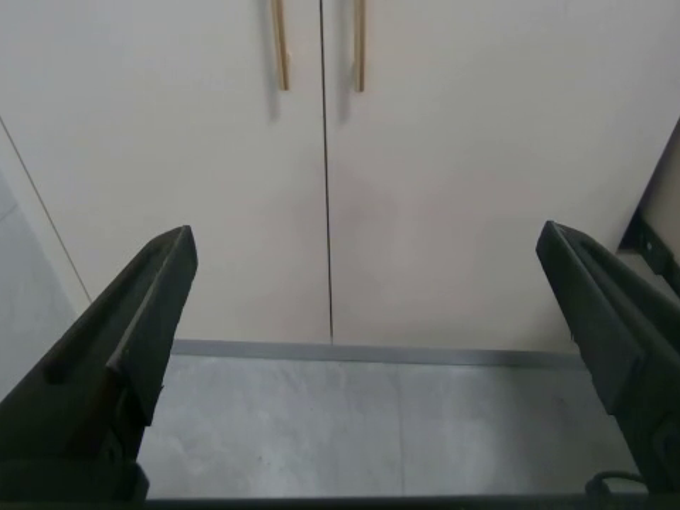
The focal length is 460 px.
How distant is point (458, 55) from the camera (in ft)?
1.694

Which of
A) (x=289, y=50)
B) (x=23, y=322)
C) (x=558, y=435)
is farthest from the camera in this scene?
(x=558, y=435)

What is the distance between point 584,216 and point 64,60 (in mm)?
697

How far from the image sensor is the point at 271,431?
0.837m

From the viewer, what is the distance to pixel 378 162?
0.606m

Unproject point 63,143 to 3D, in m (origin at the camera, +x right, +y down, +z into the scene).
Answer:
(-0.363, -0.146, 0.593)

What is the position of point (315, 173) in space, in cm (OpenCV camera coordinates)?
(-3.4, -10.9, 62.0)

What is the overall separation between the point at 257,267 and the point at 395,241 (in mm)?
223

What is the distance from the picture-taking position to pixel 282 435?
83.2cm

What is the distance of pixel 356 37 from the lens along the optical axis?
48.3cm

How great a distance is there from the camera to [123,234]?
688 millimetres

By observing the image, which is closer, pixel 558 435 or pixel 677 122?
pixel 677 122

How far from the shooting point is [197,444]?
816mm

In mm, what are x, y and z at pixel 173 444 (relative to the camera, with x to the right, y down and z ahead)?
(-300, 341, 814)

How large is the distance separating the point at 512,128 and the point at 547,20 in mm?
123

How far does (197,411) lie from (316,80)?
64.7 cm

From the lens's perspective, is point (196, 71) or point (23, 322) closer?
point (196, 71)

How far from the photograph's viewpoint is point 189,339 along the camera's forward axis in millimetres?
925

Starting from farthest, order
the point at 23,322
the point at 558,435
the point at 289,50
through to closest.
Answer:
1. the point at 558,435
2. the point at 23,322
3. the point at 289,50

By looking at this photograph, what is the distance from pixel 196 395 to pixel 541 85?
78.7 cm

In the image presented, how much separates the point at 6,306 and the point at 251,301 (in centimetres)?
35.3

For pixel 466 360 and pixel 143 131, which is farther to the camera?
pixel 466 360

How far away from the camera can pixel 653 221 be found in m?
0.619
